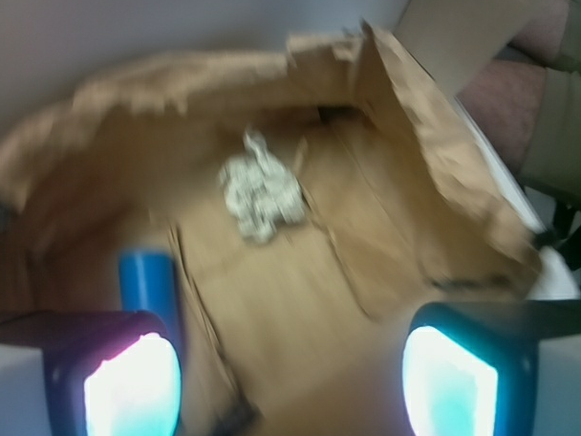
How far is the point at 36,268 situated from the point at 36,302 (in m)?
0.023

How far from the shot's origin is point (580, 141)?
36.5cm

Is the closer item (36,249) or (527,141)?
(36,249)

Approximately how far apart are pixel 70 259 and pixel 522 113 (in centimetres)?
50.1

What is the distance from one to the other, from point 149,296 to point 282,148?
5.50 inches

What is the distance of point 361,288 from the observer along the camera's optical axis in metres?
0.228

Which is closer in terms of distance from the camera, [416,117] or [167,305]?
[416,117]

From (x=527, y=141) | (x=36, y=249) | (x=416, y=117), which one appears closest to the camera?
(x=416, y=117)

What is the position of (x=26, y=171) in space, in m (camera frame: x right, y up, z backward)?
(-0.122, 0.022, -0.135)

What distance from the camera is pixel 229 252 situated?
227 mm

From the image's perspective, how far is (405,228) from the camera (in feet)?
0.787

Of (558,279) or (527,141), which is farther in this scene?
(527,141)

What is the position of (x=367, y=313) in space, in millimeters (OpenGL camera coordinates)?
(55, -68, -224)

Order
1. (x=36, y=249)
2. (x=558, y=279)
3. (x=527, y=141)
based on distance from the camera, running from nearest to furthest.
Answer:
(x=36, y=249) < (x=558, y=279) < (x=527, y=141)

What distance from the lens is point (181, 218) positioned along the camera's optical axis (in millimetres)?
228

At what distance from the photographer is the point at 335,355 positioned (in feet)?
0.708

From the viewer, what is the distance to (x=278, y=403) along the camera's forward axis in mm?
205

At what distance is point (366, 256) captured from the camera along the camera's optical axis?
234 millimetres

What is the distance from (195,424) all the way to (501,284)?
19.9cm

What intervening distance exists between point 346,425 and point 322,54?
0.741 ft

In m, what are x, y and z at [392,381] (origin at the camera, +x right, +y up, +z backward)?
(0.071, -0.113, -0.215)

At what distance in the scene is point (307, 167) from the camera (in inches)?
9.39

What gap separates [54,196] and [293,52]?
16.9 cm
